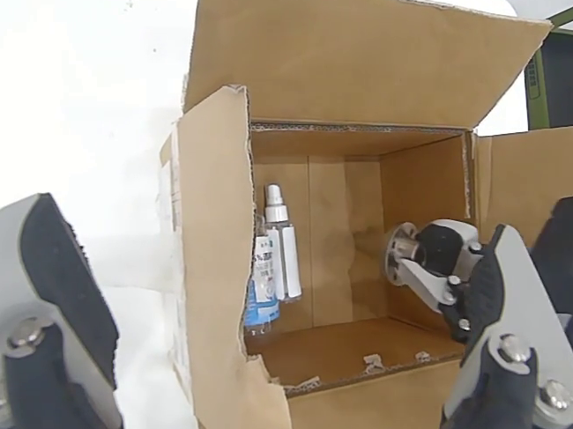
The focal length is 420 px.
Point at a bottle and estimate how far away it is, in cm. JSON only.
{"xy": [288, 287], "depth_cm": 49.3}
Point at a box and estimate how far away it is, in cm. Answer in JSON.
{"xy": [343, 97], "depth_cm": 35.2}
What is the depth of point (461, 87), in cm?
38.1
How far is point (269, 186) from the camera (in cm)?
50.1
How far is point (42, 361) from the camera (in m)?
0.08
